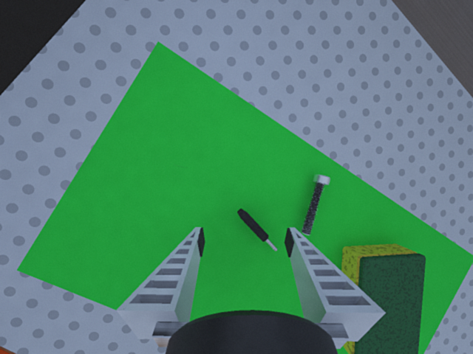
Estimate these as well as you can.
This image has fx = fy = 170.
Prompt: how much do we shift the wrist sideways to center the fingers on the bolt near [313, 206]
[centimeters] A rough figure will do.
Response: I'd say 7 centimeters right.

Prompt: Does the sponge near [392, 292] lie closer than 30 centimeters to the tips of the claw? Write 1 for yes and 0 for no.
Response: 1

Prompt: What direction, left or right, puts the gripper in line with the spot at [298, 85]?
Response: I'd say right.

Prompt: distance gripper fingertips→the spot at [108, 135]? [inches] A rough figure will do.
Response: Close to 6 inches.

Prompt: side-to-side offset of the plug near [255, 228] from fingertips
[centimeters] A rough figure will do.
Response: For the plug near [255, 228]: 1 centimeter right.

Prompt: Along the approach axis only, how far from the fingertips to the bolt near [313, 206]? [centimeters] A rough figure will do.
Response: 4 centimeters ahead.

